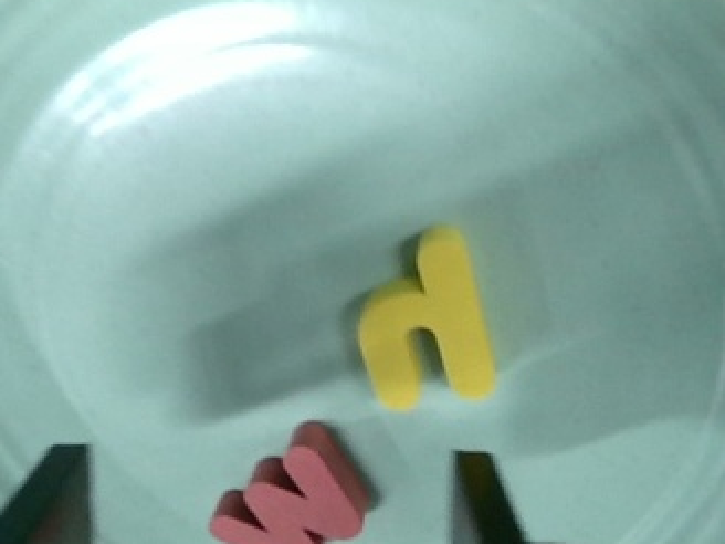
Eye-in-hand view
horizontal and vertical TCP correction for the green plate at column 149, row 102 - left: 2 cm; up: 8 cm
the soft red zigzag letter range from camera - 18 cm
